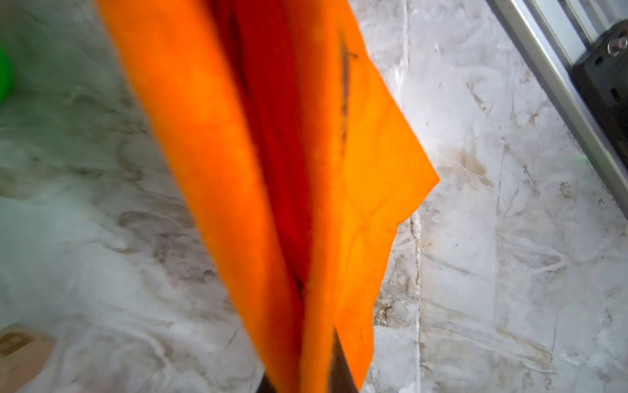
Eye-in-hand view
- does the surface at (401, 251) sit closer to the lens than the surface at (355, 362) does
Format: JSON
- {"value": false}
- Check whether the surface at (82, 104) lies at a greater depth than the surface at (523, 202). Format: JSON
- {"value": false}
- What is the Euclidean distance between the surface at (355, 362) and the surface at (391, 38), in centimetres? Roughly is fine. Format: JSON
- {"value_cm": 25}
